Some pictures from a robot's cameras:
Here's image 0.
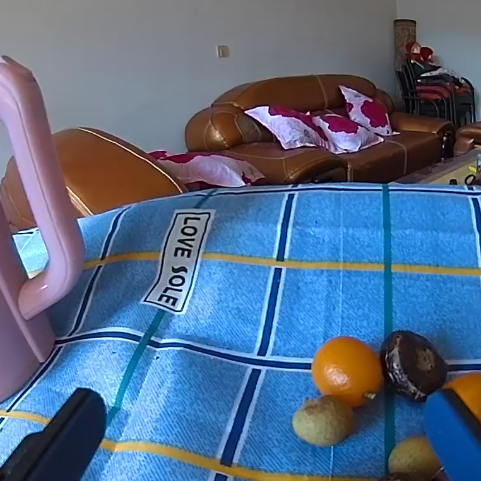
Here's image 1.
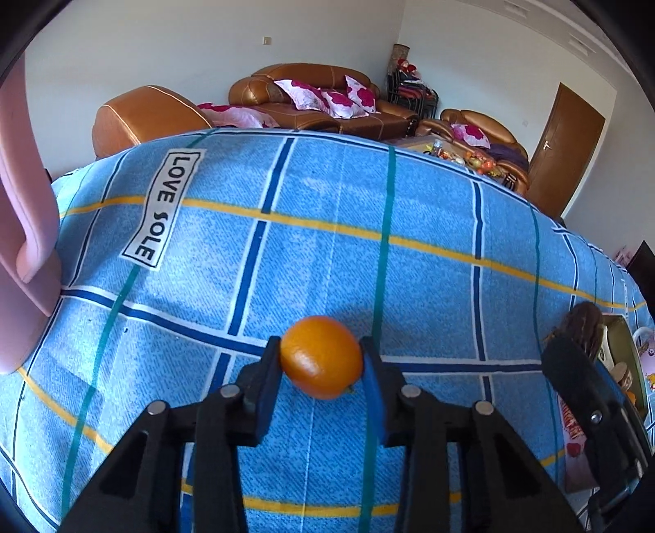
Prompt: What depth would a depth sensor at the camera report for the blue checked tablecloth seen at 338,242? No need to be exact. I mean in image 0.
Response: 28 centimeters

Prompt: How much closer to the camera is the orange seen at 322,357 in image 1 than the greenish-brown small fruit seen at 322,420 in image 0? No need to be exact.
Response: 7 centimeters

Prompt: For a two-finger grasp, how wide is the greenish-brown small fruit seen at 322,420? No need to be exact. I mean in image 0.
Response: 3 centimeters

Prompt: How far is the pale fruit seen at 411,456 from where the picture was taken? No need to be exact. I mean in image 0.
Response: 15 centimeters

